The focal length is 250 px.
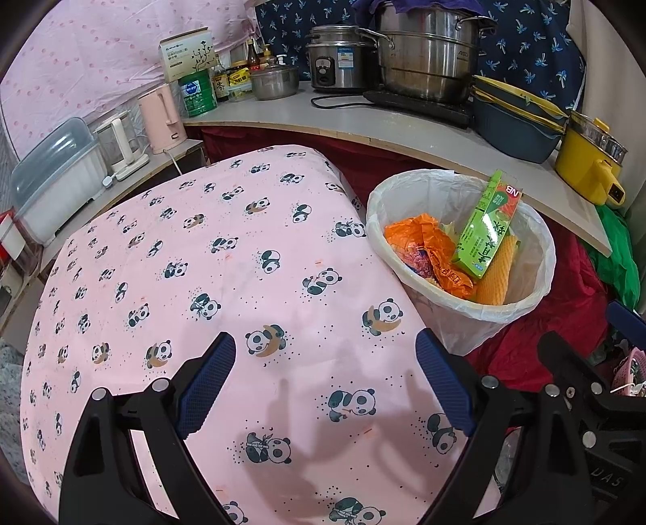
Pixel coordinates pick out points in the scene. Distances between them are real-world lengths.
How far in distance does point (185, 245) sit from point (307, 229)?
0.166 meters

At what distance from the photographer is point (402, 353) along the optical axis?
0.587ft

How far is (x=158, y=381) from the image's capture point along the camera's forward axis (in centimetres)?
6.7

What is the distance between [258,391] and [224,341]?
9.7 centimetres

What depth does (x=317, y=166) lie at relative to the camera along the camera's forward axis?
0.382 m

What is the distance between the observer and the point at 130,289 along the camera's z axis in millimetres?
252

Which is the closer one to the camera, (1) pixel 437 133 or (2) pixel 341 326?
(2) pixel 341 326

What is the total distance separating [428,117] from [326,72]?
0.375 meters

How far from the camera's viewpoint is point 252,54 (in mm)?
830

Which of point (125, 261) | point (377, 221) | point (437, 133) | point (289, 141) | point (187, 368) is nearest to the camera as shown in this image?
point (187, 368)

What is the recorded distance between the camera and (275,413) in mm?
159

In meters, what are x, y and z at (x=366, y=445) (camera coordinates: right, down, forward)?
(0.029, 0.127, 0.137)

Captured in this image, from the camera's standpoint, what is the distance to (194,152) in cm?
68.1

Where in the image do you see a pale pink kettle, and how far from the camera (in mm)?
(159, 116), 599 mm

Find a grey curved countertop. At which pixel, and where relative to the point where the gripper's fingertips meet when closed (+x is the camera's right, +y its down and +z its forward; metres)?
[363,120], offset (0.086, -0.341, 0.341)

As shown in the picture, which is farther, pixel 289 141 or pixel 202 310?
pixel 289 141

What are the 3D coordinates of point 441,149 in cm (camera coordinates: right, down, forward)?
(20.4, -19.6, 36.6)

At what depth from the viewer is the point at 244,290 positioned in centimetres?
23.8

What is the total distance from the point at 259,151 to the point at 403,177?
29.5cm
